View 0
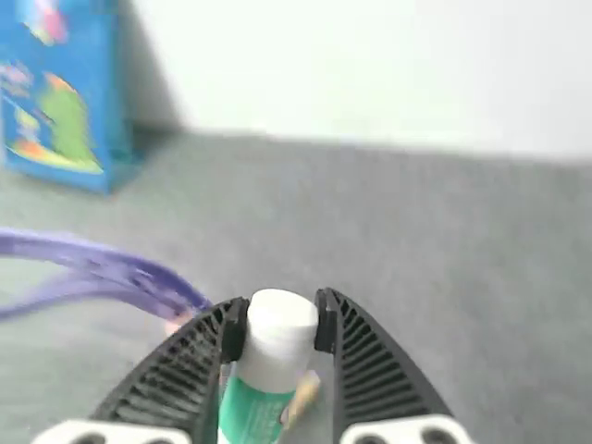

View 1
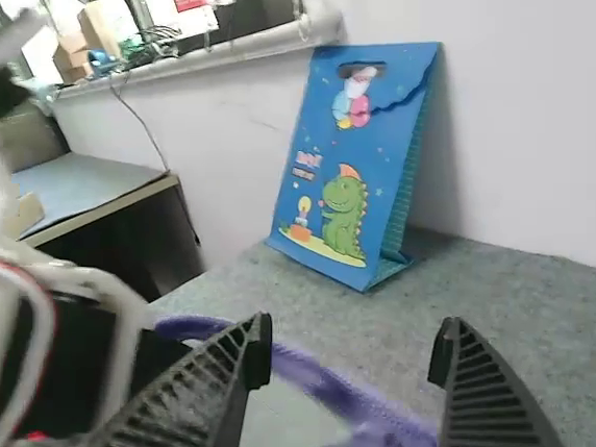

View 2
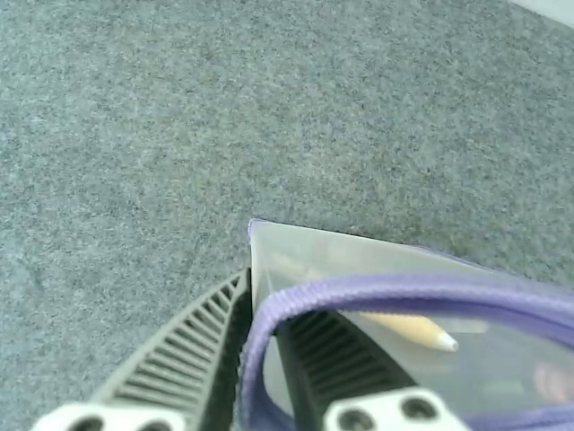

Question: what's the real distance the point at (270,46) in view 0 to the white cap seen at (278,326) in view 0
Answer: around 16.9 inches

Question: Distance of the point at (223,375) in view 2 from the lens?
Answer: around 3.7 inches

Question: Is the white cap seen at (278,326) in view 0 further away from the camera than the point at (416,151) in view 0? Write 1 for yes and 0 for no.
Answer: 0

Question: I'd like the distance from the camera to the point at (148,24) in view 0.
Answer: around 20.1 inches

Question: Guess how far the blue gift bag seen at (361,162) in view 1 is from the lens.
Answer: around 20.5 inches

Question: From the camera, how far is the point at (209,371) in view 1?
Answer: around 4.0 inches

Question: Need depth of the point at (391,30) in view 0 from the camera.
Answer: around 16.5 inches

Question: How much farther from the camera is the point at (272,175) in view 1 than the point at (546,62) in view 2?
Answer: 17.7 inches

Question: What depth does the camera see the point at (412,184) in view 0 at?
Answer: around 17.7 inches

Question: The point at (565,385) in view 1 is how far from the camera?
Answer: around 12.9 inches

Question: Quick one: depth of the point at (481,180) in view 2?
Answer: around 13.0 inches

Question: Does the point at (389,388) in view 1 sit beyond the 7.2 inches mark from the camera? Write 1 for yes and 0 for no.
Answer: 1

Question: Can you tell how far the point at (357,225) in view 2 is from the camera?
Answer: around 12.0 inches

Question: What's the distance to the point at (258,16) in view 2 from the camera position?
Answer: around 13.7 inches

